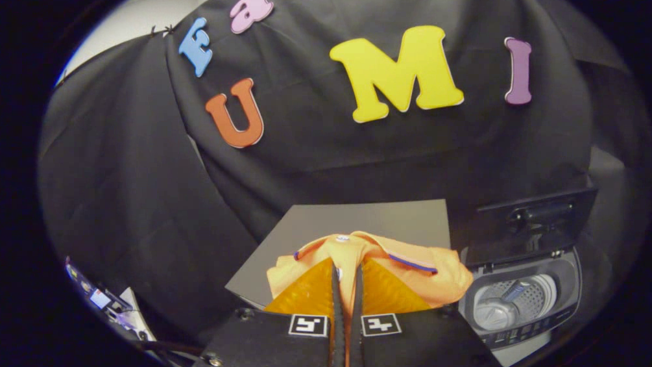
The orange shirt at (377, 264) has a depth from the camera of 129 mm.
The surface at (299, 22) has a depth from the camera of 487 mm.
The surface at (267, 249) has a depth from the camera of 423 mm.
The surface at (189, 274) has a depth from the camera of 673 mm.
The surface at (444, 314) has a depth from the camera of 61 mm.
The surface at (385, 197) has a depth from the camera of 775 mm.
The surface at (290, 39) appears at a camera distance of 535 mm.
The surface at (364, 277) appears at a camera distance of 115 mm.
